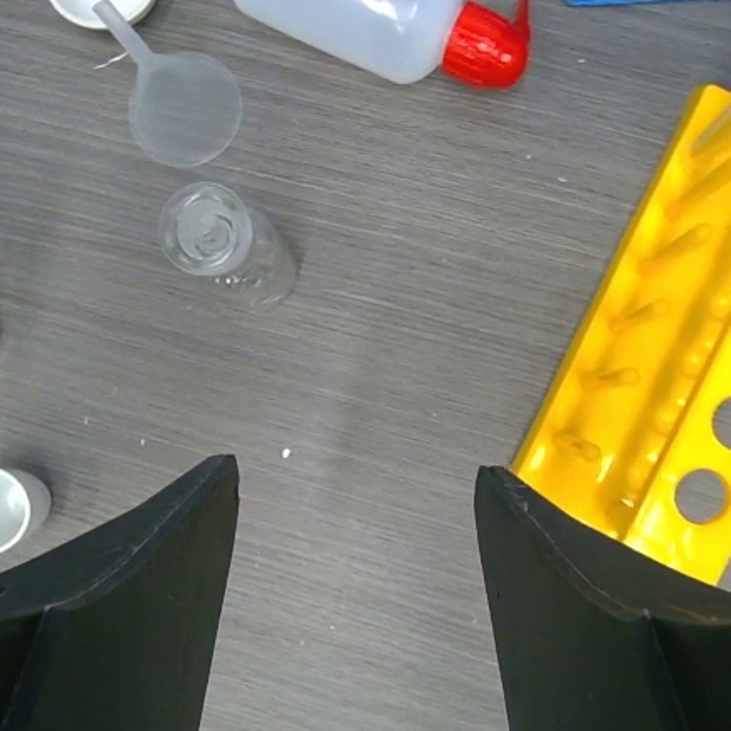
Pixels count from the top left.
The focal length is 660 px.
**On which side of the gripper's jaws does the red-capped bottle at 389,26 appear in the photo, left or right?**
right

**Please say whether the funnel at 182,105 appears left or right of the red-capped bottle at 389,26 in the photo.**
left

